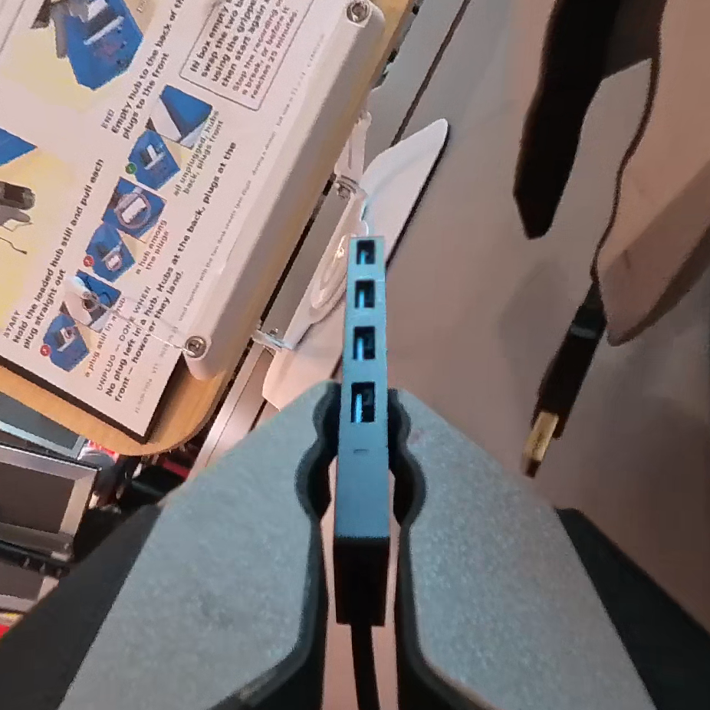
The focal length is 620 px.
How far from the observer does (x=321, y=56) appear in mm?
341

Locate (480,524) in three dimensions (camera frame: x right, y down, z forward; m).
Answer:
(0.019, 0.026, 0.088)

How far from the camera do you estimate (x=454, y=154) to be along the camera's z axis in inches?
15.88

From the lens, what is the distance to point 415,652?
68mm

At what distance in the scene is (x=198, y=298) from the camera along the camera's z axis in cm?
34.6

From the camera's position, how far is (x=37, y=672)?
2.60 inches

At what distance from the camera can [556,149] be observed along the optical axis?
0.158 meters

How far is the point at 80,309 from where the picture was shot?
14.38 inches

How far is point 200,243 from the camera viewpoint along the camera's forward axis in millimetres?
355

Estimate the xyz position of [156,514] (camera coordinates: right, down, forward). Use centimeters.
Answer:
(-3.0, 2.5, 9.1)

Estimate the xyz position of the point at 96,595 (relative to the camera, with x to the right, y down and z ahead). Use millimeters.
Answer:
(-33, 31, 76)

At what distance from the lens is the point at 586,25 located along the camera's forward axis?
13.9cm
